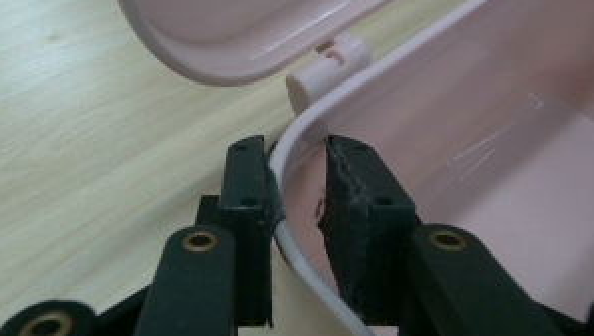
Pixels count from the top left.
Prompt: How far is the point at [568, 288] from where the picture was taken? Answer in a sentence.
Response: From where the picture was taken, the point at [568, 288] is about 20 centimeters away.

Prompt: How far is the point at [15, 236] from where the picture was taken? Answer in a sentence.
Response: From where the picture was taken, the point at [15, 236] is about 21 centimeters away.

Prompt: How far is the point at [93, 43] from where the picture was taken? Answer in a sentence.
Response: From where the picture was taken, the point at [93, 43] is about 28 centimeters away.

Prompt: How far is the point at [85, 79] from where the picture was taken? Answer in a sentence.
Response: From where the picture was taken, the point at [85, 79] is about 26 centimeters away.

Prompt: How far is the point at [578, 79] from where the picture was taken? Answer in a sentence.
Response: From where the picture was taken, the point at [578, 79] is about 24 centimeters away.

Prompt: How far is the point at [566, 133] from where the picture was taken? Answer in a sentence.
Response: From where the picture was taken, the point at [566, 133] is about 23 centimeters away.

